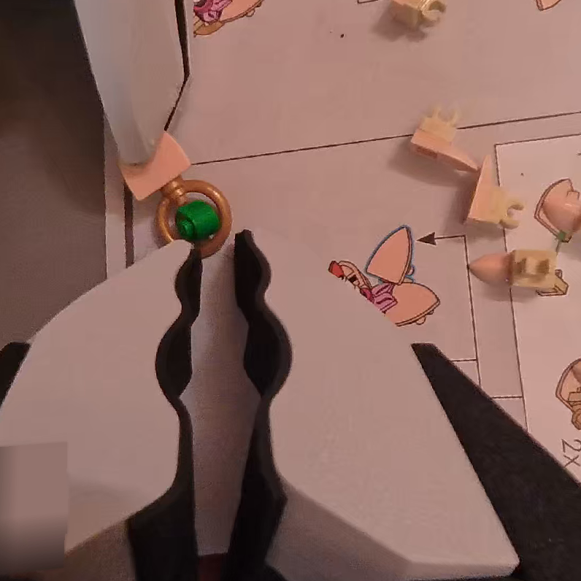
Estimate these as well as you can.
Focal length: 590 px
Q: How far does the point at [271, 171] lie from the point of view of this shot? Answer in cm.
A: 14.7 centimetres
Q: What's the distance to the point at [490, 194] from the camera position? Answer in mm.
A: 133 millimetres
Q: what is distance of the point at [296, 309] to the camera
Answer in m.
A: 0.103 metres
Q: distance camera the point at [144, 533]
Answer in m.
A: 0.066 metres
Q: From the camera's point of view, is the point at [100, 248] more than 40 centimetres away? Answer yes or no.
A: no
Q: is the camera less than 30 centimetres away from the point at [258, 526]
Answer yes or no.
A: yes
